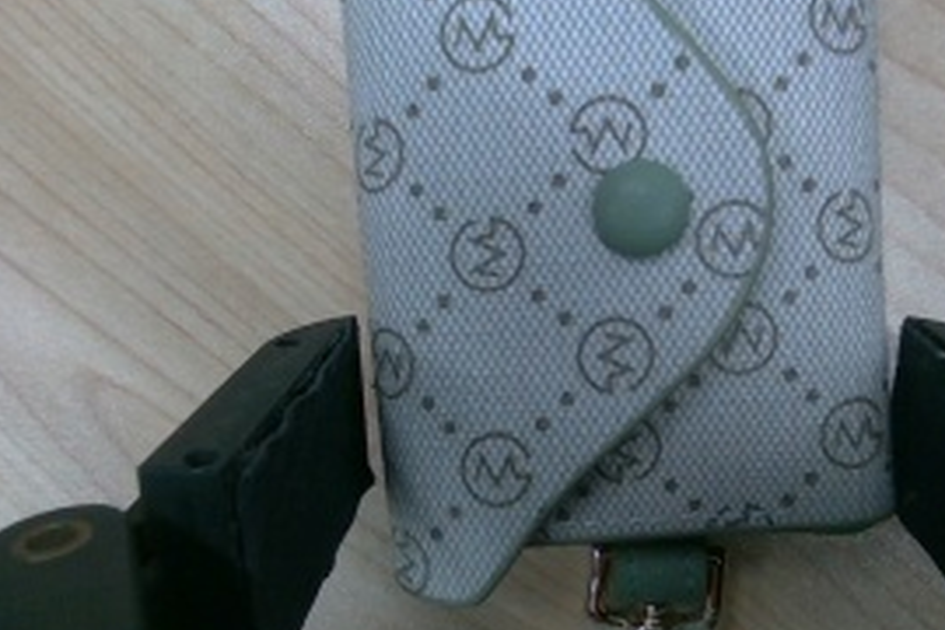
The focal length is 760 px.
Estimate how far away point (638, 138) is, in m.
0.08
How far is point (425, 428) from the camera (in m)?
0.08
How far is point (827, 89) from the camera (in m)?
0.08
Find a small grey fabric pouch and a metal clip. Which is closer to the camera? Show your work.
Small grey fabric pouch: pixel (617, 211), depth: about 7.9 cm
Metal clip: pixel (652, 596), depth: about 9.9 cm
Comparison: 7.9 < 9.9
Answer: small grey fabric pouch
